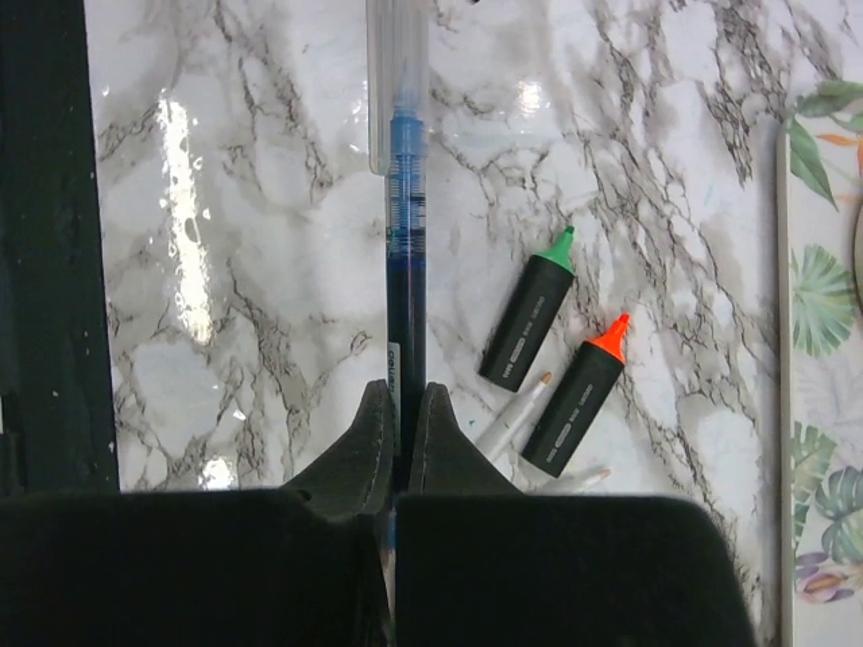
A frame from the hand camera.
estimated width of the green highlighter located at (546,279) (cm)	2.6
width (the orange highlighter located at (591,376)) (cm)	2.5
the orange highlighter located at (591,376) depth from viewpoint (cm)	28.6
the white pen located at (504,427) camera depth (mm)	280
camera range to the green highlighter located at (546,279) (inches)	11.3
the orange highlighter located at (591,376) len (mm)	99
